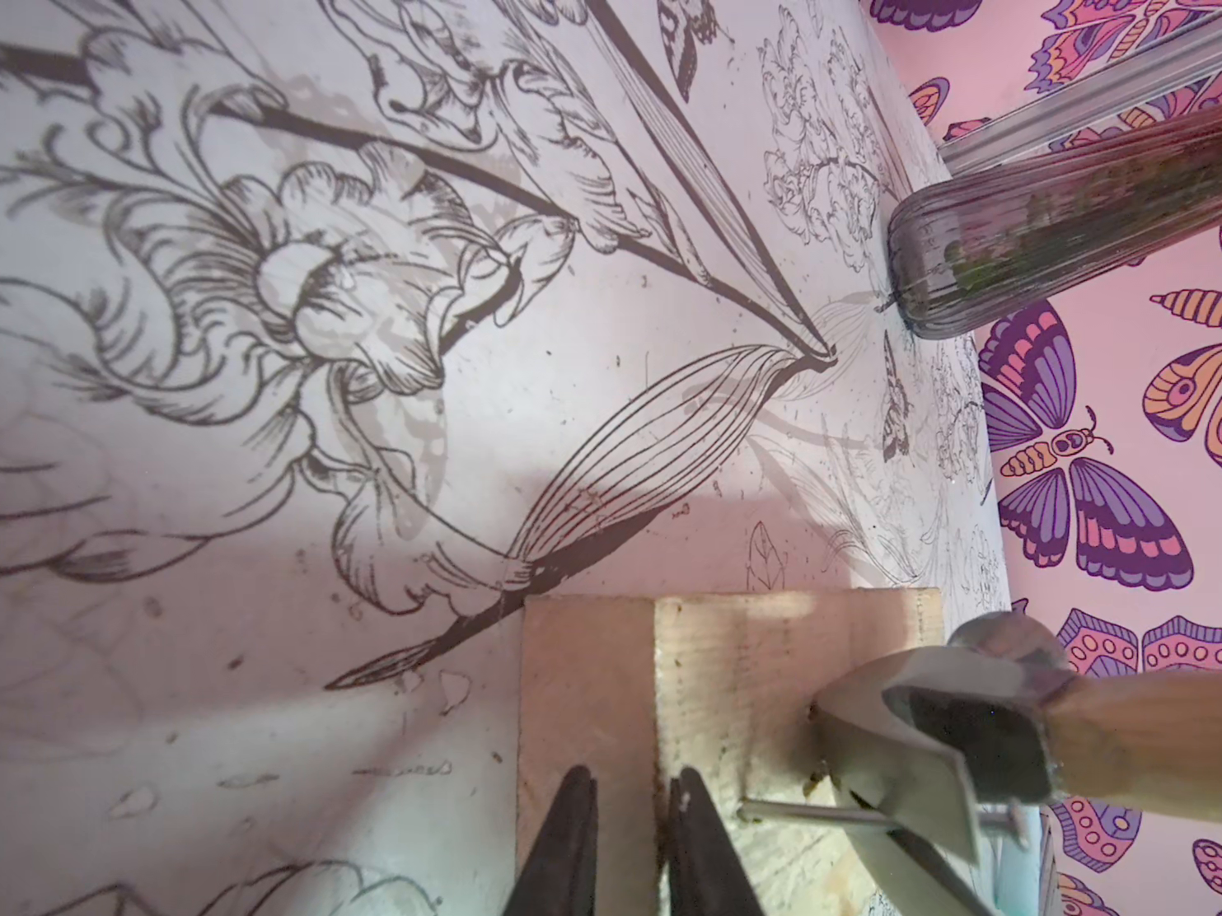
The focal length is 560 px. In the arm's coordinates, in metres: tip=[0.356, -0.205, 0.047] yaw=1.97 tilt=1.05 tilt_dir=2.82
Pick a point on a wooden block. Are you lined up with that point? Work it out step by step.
Wooden block: pixel (729, 668)
Going straight down, the gripper lands at: (529, 770)
Error right in the picture ≈ 0.027 m
Error up in the picture ≈ 0.019 m
Picture right, in the arm's axes = (cos(yaw), sin(yaw)) = (cos(1.97), sin(1.97)) = (-0.389, 0.921)
Picture up, in the arm's axes = (-sin(yaw), cos(yaw)) = (-0.921, -0.389)
Move = error right * picture right + error up * picture up = 0.027 * (-0.389, 0.921) + 0.019 * (-0.921, -0.389) = (-0.028, 0.017) m
New position = tip + move = (0.356, -0.205) + (-0.028, 0.017) = (0.328, -0.188) m
Length of the move = sqrt((-0.028)^2 + 0.017^2) = 0.033 m
Lined up (within 0.02 m)? 0.033 >= 0.02, so no
